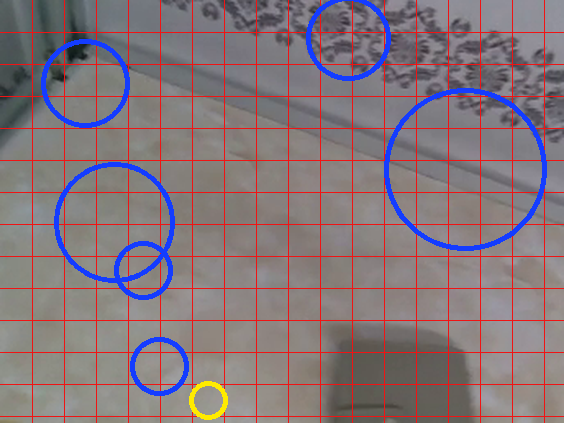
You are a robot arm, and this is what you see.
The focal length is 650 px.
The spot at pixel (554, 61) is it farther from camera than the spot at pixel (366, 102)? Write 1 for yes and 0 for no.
0
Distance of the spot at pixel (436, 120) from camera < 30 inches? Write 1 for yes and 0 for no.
1
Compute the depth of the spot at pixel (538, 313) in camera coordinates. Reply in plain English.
It's about 16.2 inches away.
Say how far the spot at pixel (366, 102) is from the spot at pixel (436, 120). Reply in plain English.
Somewhere around 2.2 inches.
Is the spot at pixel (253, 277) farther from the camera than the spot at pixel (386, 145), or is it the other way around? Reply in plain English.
It would be the spot at pixel (386, 145).
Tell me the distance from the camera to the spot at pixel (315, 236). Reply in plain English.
That's 17.0 inches.
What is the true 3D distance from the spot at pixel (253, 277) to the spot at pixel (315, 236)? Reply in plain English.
Estimated: 2.1 inches.
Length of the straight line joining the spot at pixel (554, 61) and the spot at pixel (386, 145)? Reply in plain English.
Best guess: 5.3 inches.
